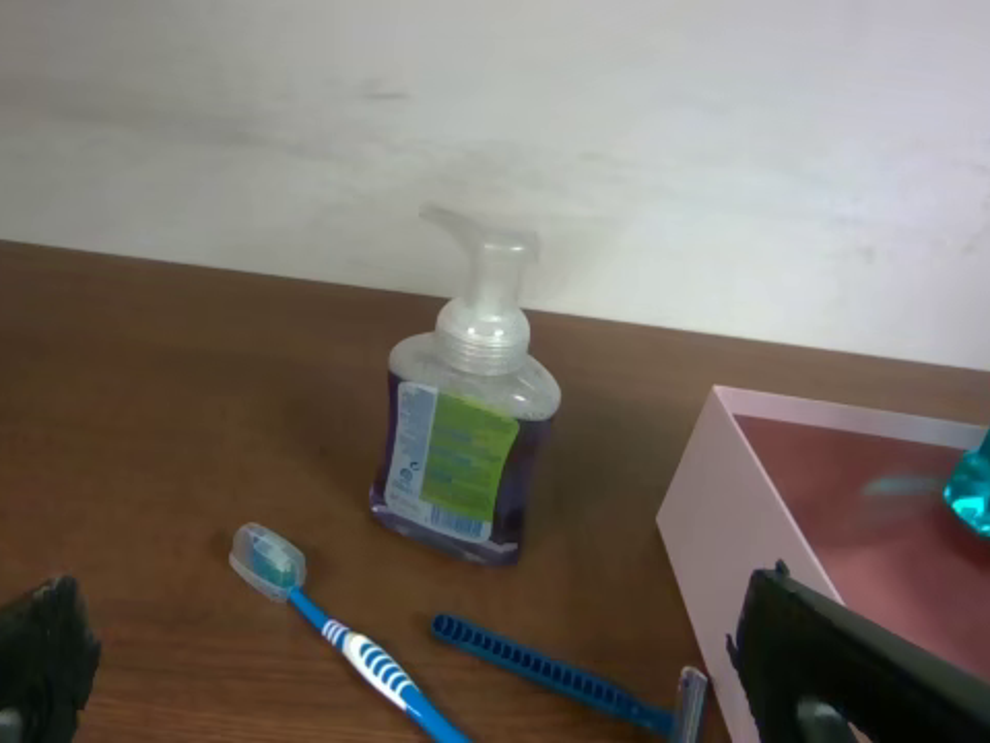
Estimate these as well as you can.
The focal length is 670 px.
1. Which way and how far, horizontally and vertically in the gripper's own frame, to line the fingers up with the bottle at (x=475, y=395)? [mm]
24 right; 64 down
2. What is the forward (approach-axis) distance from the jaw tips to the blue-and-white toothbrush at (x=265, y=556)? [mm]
163
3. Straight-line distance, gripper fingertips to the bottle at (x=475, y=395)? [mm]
198
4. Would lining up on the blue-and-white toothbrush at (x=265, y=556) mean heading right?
no
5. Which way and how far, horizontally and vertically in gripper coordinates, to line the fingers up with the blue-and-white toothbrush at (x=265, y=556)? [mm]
70 left; 134 down
